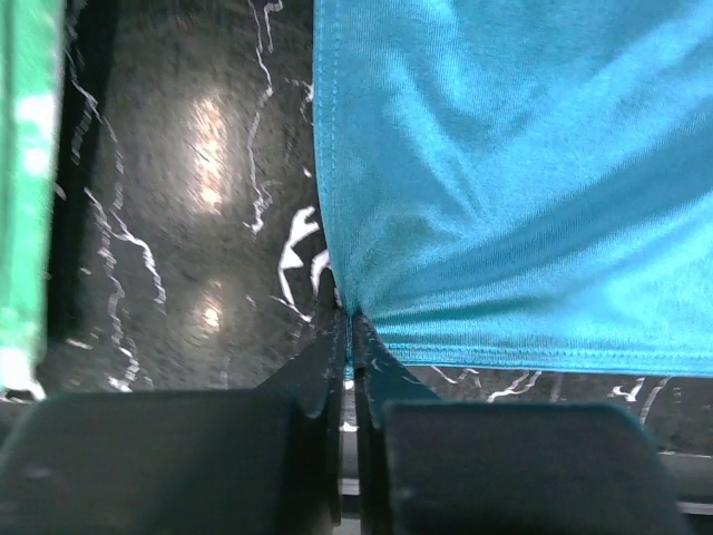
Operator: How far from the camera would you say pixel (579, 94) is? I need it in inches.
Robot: 5.1 inches
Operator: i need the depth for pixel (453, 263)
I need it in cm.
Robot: 14.4 centimeters
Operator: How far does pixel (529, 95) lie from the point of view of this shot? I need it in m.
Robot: 0.130 meters
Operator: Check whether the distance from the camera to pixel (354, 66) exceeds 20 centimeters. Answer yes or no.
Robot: no
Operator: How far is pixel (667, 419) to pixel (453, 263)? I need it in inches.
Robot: 4.5 inches
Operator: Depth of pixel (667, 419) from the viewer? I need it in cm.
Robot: 17.2 centimeters
